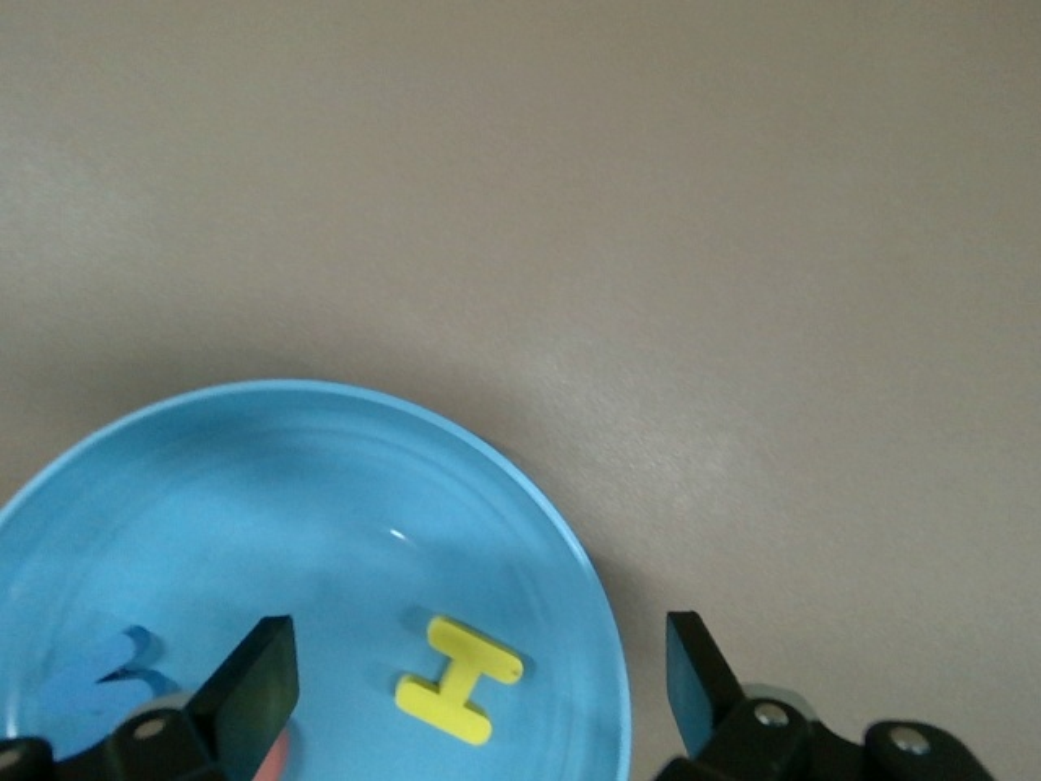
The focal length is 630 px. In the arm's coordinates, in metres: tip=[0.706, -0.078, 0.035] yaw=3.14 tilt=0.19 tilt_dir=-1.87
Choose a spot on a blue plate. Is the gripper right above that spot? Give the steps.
Blue plate: pixel (331, 505)
Where the gripper would land: (482, 588)
Error right in the image ≈ -0.048 m
Error up in the image ≈ 0.027 m
Image right, in the arm's axes = (cos(yaw), sin(yaw)) = (cos(3.14), sin(3.14)) = (-1.000, 0.002)
Image up, in the arm's axes = (-sin(yaw), cos(yaw)) = (-0.002, -1.000)
Move = error right * image right + error up * image up = -0.048 * (-1.000, 0.002) + 0.027 * (-0.002, -1.000) = (0.048, -0.027) m
Target = tip + move = (0.706, -0.078) + (0.048, -0.027) = (0.754, -0.105) m
Distance to move = sqrt(0.048^2 + (-0.027)^2) = 0.055 m
Lined up (within 0.02 m)? 0.055 >= 0.02, so no
